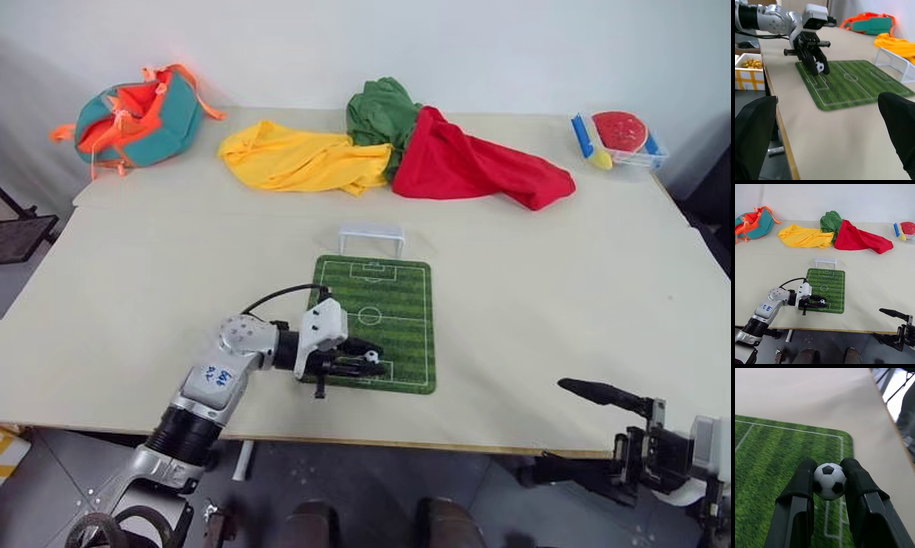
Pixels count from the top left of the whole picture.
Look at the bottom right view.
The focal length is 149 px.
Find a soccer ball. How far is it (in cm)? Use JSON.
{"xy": [829, 481], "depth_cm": 8.0}
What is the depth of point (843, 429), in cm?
20.2
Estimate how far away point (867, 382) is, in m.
0.31
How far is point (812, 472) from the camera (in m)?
0.08
